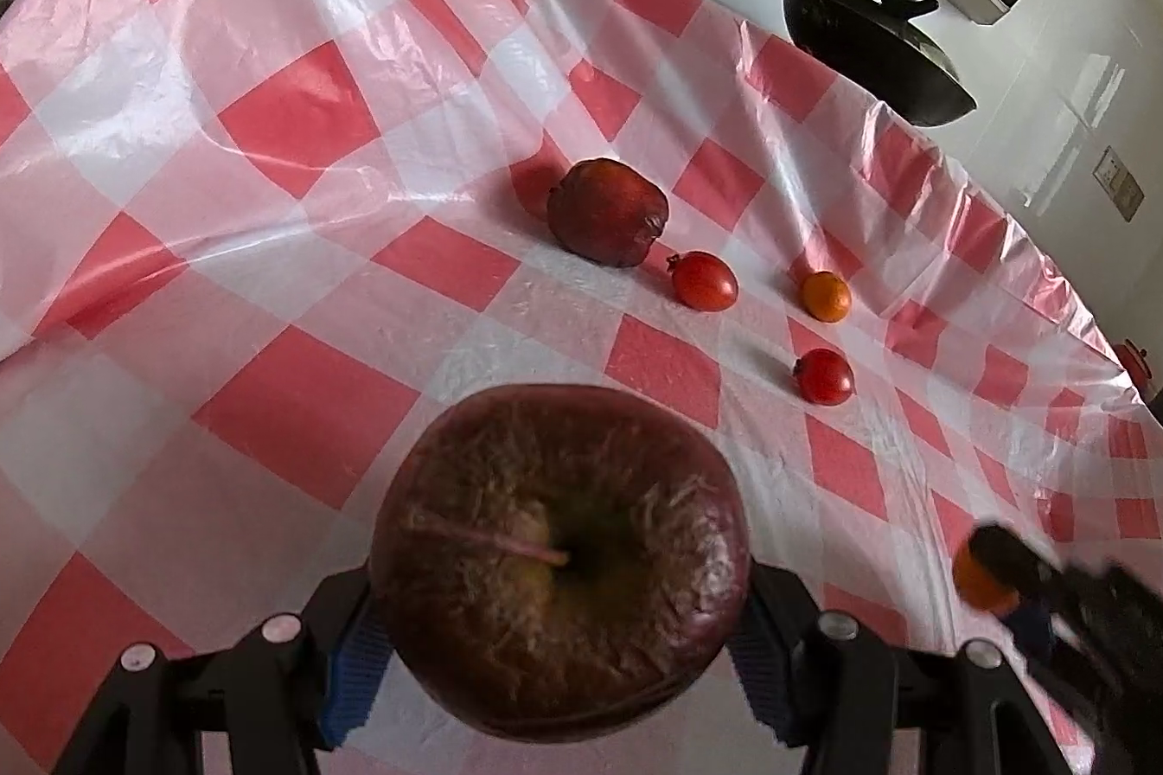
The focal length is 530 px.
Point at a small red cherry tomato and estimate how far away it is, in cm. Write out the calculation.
Position in the image: (704, 281)
Edges: (702, 251), (702, 312)
Apparent size = 312 - 251 = 61 px
Actual size ≈ 3.5 cm
Distance from the camera = focal length * actual size / apparent size = 530 * 3.5 / 61 = 30.4 cm
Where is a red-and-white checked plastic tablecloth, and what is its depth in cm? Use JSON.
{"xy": [220, 236], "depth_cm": 17.5}
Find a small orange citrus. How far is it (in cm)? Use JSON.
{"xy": [827, 297], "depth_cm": 36.9}
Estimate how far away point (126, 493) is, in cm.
10.9
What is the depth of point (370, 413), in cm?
16.4
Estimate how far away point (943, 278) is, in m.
0.368
